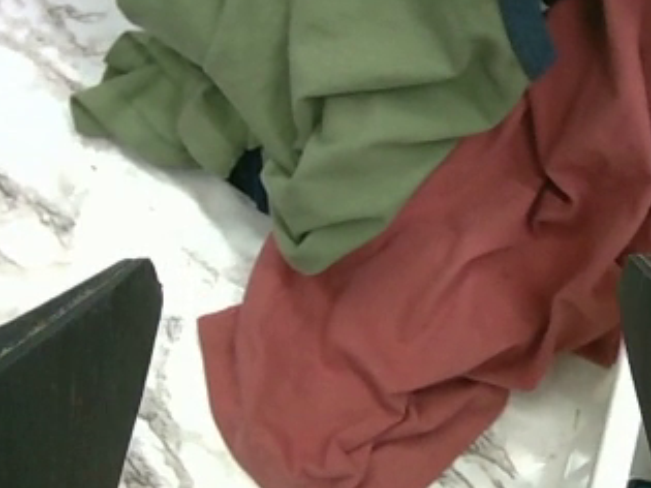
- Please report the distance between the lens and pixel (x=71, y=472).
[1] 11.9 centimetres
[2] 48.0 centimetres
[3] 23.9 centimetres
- [1]
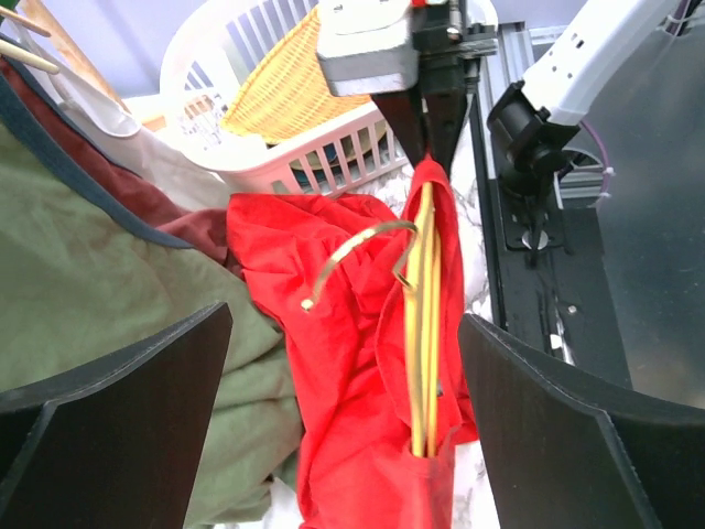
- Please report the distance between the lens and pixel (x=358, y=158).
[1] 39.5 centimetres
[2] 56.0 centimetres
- [2]
